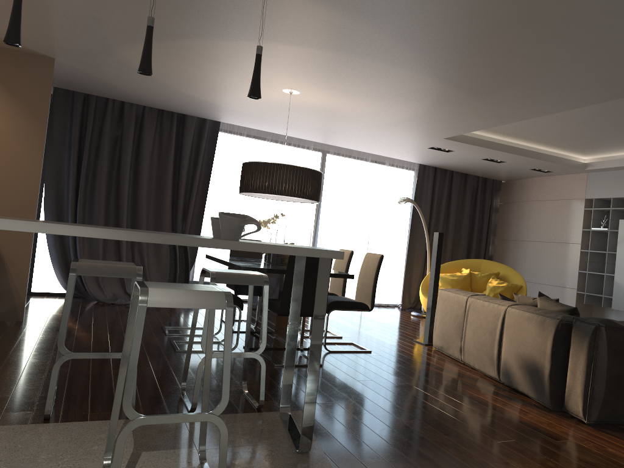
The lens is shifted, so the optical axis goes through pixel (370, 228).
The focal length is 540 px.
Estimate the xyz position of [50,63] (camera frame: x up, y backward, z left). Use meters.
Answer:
(1.57, -5.08, 3.03)

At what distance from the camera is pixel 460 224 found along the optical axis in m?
9.84

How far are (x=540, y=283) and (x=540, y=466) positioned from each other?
6.44 metres

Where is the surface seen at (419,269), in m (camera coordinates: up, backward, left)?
(-0.70, -9.26, -0.84)

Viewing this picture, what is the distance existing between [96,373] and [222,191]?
4506mm

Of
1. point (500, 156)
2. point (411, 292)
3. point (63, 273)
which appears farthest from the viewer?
point (411, 292)

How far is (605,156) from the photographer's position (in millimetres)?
7864

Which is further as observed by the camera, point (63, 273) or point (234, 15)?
point (63, 273)

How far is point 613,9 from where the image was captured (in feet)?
9.86

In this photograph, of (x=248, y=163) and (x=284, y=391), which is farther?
(x=248, y=163)

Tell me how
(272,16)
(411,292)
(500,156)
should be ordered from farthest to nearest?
1. (411,292)
2. (500,156)
3. (272,16)

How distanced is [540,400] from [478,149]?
4157 millimetres

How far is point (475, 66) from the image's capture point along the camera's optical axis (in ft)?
13.6

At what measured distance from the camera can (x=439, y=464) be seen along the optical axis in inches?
105

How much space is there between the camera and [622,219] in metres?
7.93

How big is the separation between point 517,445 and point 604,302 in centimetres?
539

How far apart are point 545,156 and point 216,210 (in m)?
4.79

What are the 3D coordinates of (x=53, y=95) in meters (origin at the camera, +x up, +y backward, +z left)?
(1.61, -6.47, 3.83)

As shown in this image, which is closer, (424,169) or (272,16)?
(272,16)

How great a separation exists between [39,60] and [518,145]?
5.83 m

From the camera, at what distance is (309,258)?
4.36 metres

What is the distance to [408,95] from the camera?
16.7ft

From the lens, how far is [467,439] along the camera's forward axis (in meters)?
3.07
